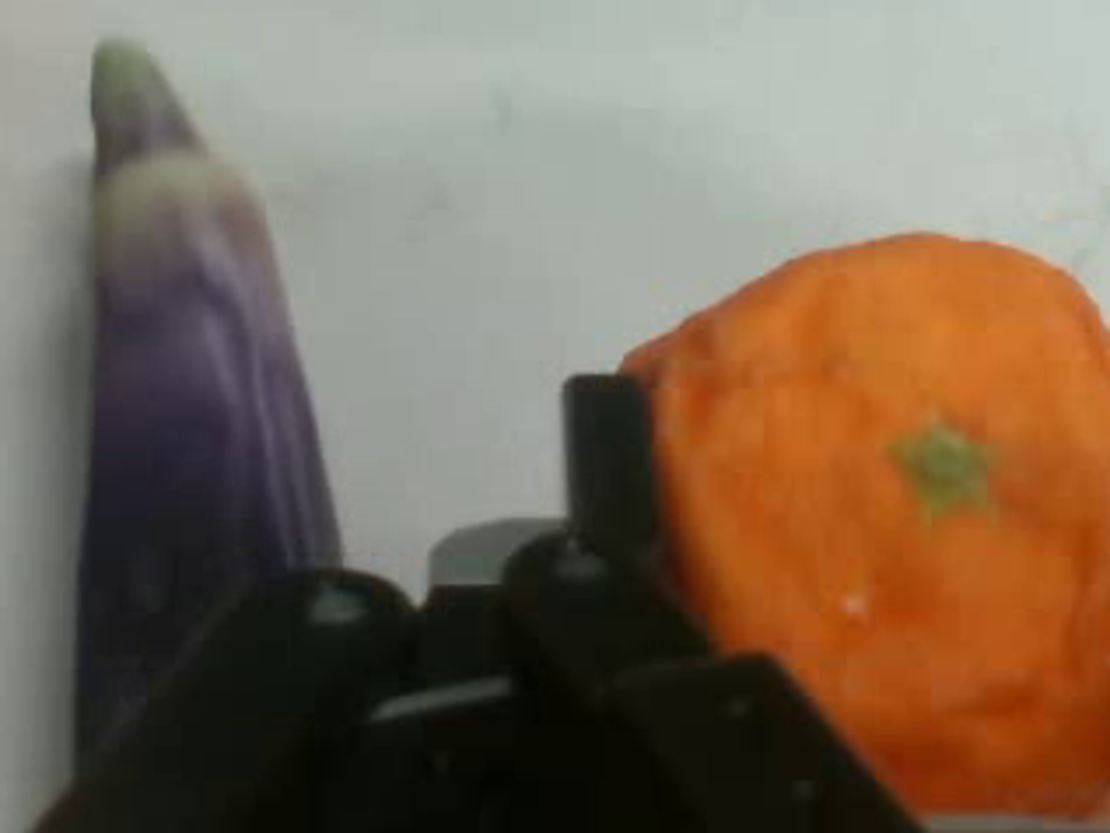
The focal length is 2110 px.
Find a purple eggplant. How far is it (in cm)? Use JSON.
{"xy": [183, 390], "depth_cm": 23.1}
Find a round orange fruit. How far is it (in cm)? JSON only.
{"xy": [922, 512], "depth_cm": 15.5}
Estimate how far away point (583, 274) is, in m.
0.276
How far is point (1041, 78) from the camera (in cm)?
28.4
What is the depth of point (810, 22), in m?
0.288
